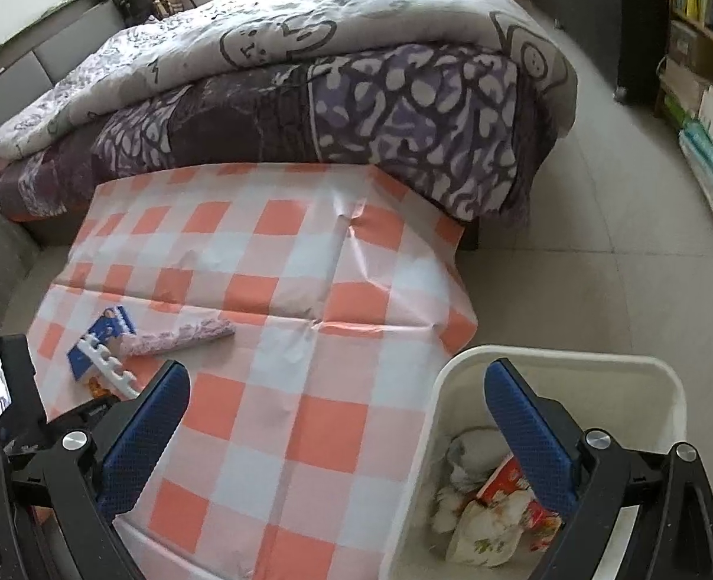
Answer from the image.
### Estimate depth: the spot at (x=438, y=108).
38.9 centimeters

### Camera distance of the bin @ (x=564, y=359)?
25.1 centimeters

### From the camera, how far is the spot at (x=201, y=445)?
28.2 centimeters

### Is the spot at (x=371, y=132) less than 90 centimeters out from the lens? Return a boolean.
true

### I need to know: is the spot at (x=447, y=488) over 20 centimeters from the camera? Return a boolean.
true

